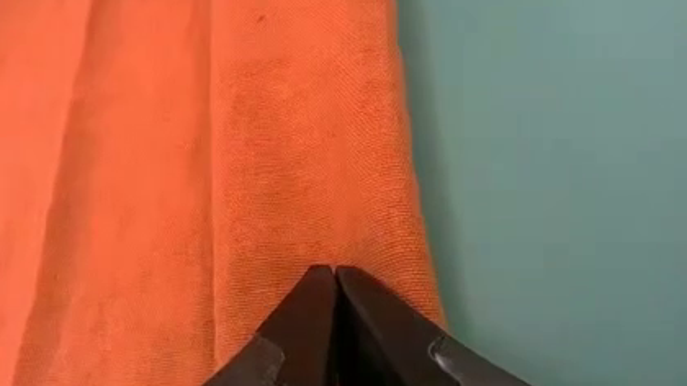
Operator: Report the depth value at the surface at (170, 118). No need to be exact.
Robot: 15 cm
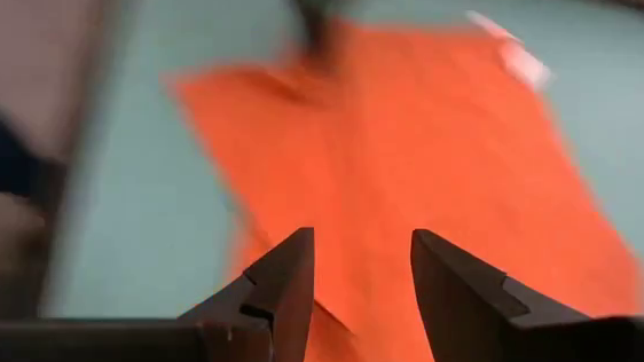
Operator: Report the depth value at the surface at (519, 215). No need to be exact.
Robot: 35 cm
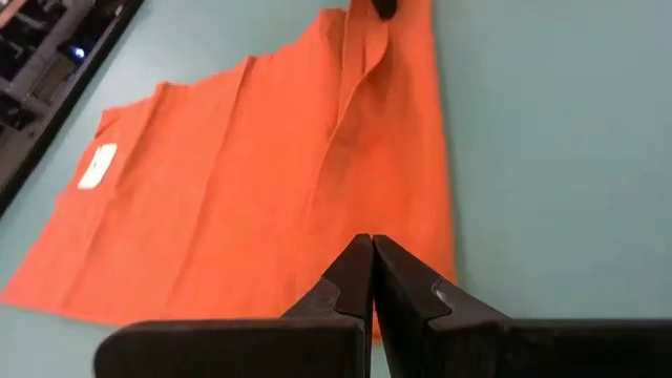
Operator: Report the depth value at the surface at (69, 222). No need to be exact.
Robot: 34 cm
